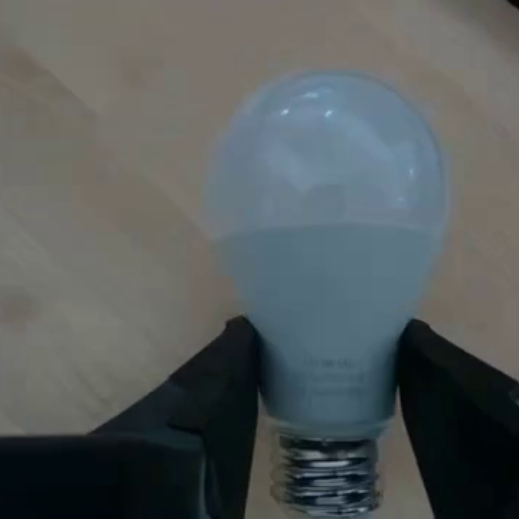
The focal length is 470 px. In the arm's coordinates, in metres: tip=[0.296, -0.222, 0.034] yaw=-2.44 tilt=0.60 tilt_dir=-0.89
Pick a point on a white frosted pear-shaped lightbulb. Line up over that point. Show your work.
White frosted pear-shaped lightbulb: at (326, 216)
Where the gripper would land: (330, 342)
Offset right in the image: about -0.003 m
Offset up in the image: about 0.023 m
Image right, in the arm's axes = (cos(yaw), sin(yaw)) = (cos(-2.44), sin(-2.44)) = (-0.764, -0.645)
Image up, in the arm's axes = (-sin(yaw), cos(yaw)) = (0.645, -0.764)
Move = offset right * image right + offset up * image up = -0.003 * (-0.764, -0.645) + 0.023 * (0.645, -0.764) = (0.017, -0.016) m
Goal = tip + move = (0.296, -0.222) + (0.017, -0.016) = (0.313, -0.238) m
Length of the move = sqrt(0.017^2 + (-0.016)^2) = 0.023 m
Lined up before the move (within 0.02 m)? 0.023 >= 0.02, so no
